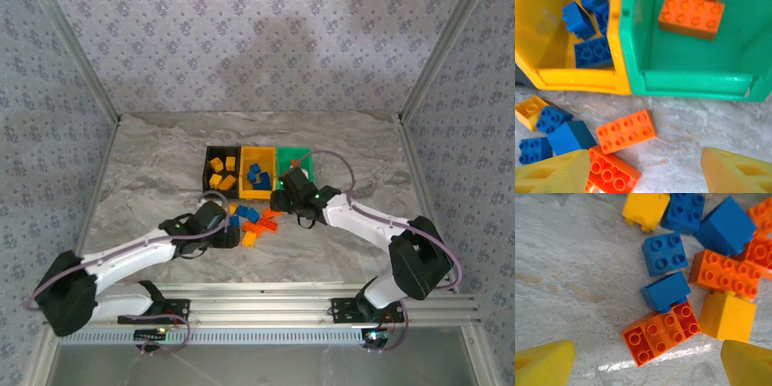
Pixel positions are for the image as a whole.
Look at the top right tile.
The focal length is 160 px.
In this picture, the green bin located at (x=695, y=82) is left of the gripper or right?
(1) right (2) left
(1)
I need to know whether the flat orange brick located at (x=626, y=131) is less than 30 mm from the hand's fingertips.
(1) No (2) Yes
(1)
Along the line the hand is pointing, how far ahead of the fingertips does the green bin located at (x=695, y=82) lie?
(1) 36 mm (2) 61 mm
(2)
